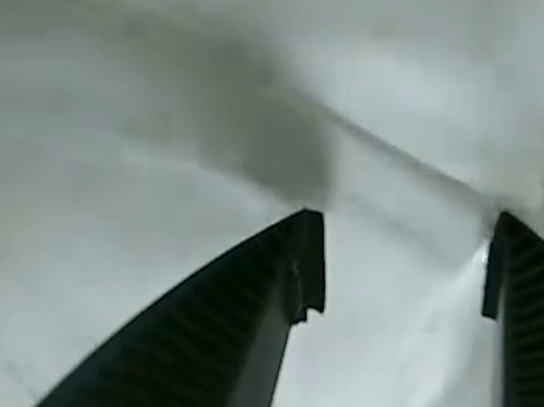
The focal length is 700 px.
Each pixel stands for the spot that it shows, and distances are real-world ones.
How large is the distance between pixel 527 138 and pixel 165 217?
0.07 meters

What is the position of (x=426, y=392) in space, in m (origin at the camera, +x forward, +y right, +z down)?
(0.162, 0.036, 0.043)

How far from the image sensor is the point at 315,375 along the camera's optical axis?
6.53 inches

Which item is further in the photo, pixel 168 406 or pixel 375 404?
pixel 375 404

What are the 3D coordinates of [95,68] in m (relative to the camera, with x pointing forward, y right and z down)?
(0.133, -0.032, -0.025)

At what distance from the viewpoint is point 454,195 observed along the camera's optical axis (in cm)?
13.1

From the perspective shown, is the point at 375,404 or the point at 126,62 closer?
the point at 126,62

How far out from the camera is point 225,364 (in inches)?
3.79

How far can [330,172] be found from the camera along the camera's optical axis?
134 mm

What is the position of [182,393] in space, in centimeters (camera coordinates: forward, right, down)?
(9.2, -1.1, 2.3)

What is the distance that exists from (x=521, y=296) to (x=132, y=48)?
0.08m

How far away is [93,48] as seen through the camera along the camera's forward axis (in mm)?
130

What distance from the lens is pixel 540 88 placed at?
116 millimetres

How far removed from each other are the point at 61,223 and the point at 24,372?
0.05 metres

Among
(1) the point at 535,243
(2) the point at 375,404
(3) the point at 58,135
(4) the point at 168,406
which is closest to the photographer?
(4) the point at 168,406

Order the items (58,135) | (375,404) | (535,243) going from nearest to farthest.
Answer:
1. (535,243)
2. (58,135)
3. (375,404)

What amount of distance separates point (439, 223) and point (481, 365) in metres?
0.04

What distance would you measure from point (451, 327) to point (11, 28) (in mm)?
105

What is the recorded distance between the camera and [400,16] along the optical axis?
11.4cm

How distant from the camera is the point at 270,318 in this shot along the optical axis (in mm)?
110

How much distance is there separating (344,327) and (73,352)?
6.6 centimetres

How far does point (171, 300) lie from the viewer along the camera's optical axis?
0.11 meters

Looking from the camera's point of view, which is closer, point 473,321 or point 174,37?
point 174,37
